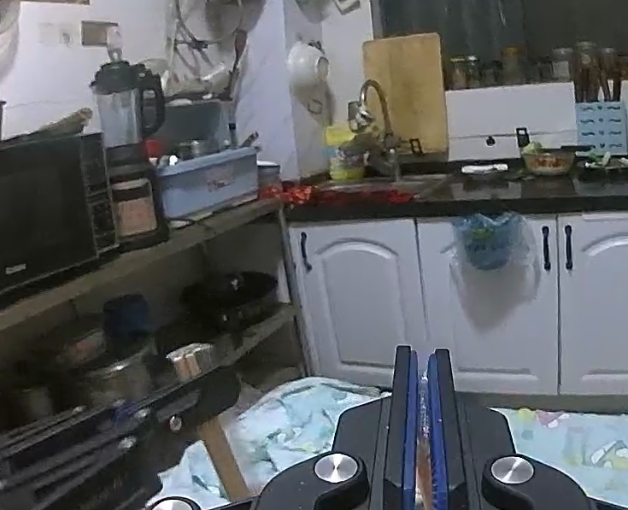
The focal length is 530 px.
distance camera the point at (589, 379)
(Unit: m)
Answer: 1.394 meters
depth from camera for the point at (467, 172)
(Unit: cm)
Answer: 177.2 centimeters
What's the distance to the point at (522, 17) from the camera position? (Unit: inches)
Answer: 69.7 inches
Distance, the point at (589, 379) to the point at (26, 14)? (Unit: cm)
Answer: 195.0 centimeters
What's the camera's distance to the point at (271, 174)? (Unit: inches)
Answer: 68.8 inches
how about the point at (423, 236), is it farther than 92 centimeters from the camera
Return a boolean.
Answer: True
